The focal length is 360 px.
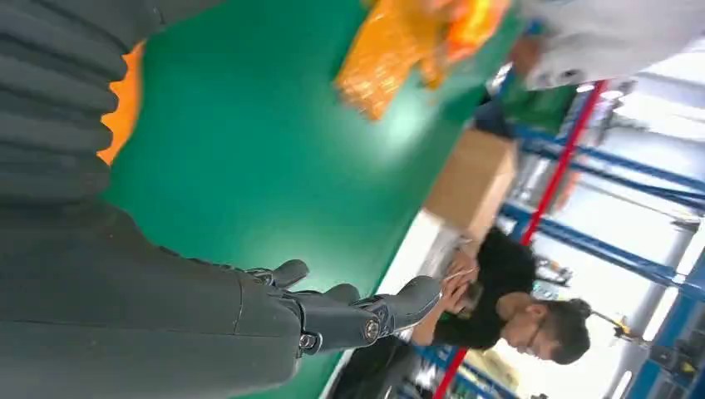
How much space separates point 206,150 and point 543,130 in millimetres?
2743

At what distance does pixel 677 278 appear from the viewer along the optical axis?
7.141 feet

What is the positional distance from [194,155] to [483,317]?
1.39 meters

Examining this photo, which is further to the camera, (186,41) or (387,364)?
(387,364)

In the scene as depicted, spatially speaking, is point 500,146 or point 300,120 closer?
point 300,120

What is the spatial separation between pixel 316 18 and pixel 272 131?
0.12 m

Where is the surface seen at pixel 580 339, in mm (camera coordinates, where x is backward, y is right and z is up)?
(-1166, 745, -451)

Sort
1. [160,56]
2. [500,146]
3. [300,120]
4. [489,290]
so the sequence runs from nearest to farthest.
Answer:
[160,56], [300,120], [500,146], [489,290]

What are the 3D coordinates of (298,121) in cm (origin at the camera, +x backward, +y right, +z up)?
(-40.8, -6.2, 9.1)

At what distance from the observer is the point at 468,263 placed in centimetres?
117.7

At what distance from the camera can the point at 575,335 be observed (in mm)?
1171

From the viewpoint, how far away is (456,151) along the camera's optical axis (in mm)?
854

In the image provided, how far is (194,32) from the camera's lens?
0.28 meters

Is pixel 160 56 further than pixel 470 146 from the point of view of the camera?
No

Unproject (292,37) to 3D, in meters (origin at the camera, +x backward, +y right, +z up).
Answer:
(-0.355, -0.060, 0.163)

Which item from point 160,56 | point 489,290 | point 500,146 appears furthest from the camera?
point 489,290

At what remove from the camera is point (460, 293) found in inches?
45.97

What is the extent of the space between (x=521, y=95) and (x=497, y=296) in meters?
1.86

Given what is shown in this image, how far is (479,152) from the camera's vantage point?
83.0 centimetres

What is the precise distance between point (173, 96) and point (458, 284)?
1069 millimetres

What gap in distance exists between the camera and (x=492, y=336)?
143.3cm

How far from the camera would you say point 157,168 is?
296 millimetres

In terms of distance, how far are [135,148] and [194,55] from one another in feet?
0.28
